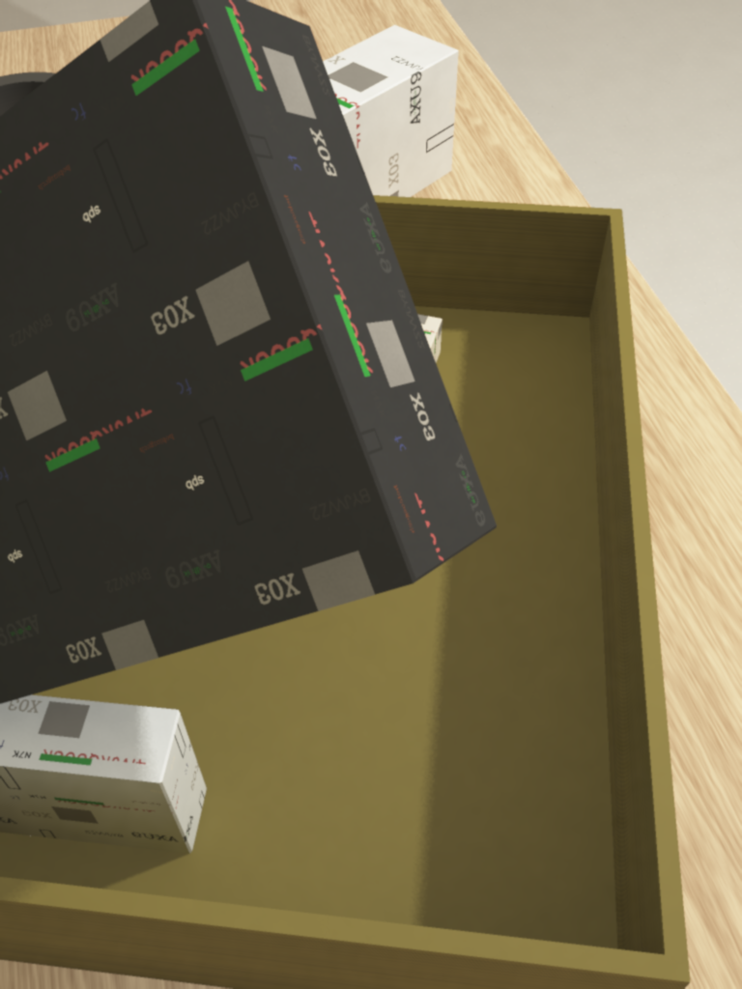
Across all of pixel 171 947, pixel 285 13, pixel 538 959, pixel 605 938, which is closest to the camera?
pixel 538 959

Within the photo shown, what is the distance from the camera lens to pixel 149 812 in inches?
14.05

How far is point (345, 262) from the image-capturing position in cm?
26.0

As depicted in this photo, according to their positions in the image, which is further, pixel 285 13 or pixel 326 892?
pixel 285 13

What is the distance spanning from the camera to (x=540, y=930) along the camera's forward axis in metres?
0.37

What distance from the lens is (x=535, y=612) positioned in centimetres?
45.8

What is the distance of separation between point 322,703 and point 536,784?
0.10 metres

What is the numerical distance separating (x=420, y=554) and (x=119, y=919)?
0.16 metres

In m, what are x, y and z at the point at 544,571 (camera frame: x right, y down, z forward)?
(0.084, 0.037, 0.474)

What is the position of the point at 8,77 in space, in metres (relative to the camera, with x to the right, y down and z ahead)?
(-0.262, -0.301, 0.707)

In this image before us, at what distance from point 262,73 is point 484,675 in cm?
27.6

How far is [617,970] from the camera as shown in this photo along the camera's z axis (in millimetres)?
291

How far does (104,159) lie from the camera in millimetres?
258

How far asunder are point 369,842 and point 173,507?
7.34 inches

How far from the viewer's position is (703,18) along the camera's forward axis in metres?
2.40

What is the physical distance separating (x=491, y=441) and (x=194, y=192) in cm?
30.7

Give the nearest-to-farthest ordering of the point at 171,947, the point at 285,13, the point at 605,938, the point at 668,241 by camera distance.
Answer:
the point at 171,947 → the point at 605,938 → the point at 285,13 → the point at 668,241

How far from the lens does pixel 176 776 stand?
1.158 ft

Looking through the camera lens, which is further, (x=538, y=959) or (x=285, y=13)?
(x=285, y=13)

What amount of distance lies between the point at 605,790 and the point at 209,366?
0.832 ft

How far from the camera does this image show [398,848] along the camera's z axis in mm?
387

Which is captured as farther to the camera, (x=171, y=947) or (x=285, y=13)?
(x=285, y=13)

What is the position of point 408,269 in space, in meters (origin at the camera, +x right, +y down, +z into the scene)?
(0.022, -0.134, 0.585)
